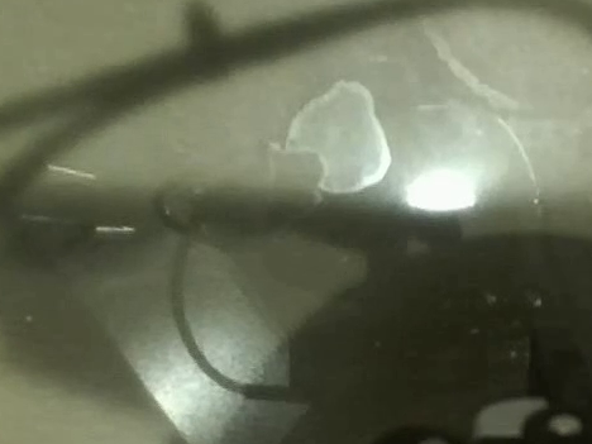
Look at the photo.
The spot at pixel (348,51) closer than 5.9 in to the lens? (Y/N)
N
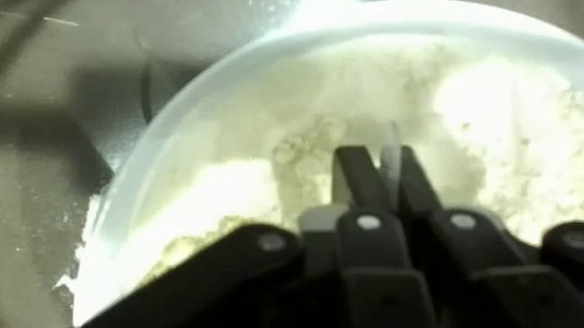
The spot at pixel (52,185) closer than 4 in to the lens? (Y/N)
N
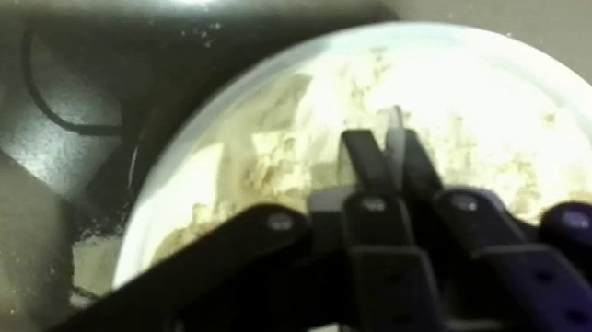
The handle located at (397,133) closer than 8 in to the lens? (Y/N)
Y
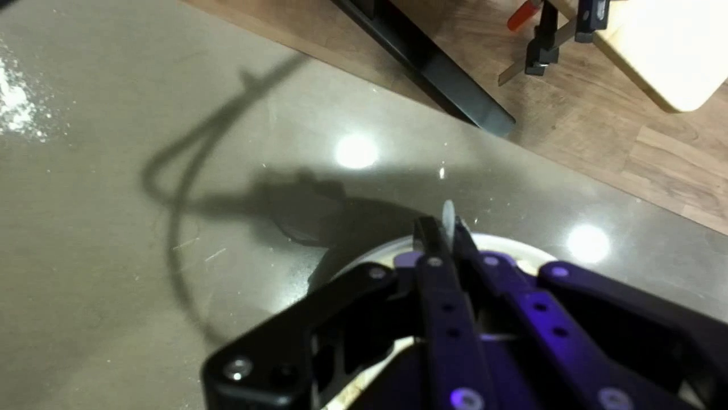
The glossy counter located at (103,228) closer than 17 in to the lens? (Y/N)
Y
